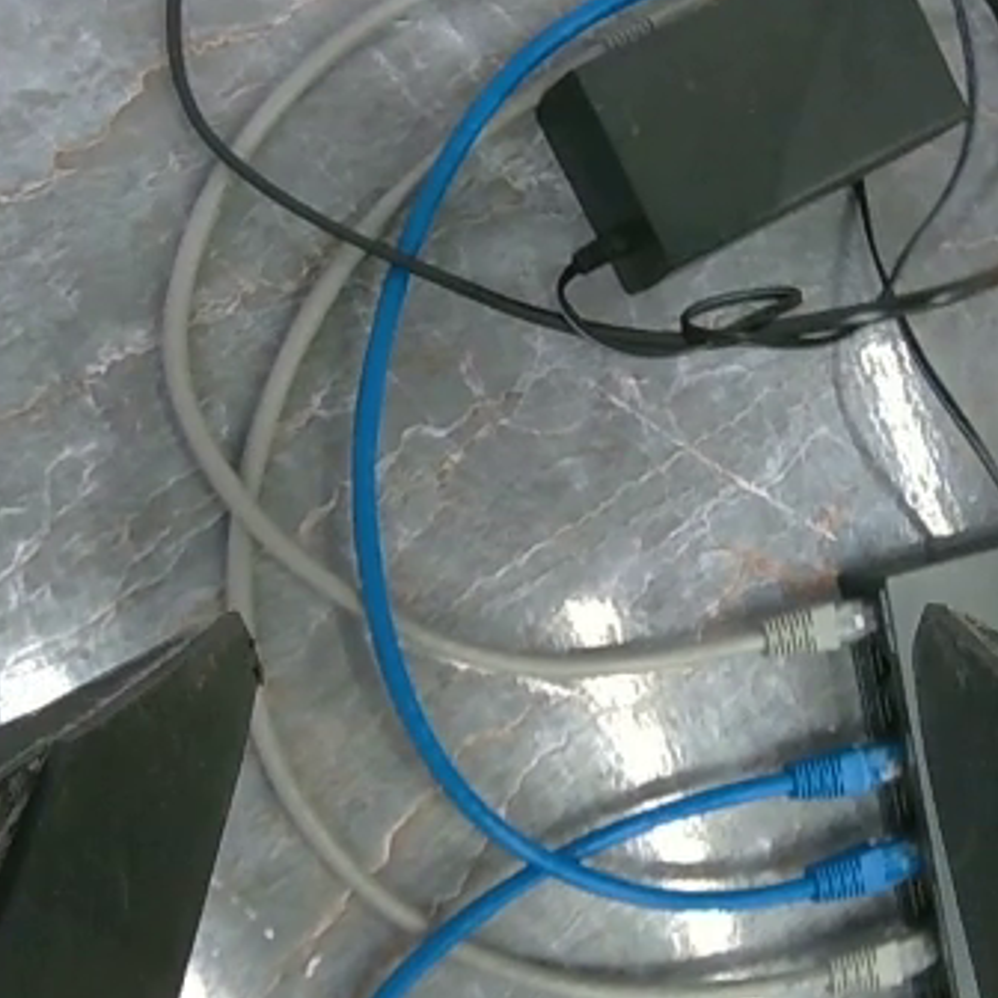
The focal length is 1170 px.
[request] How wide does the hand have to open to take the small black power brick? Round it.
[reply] 6 cm
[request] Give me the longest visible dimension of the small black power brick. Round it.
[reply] 11 cm
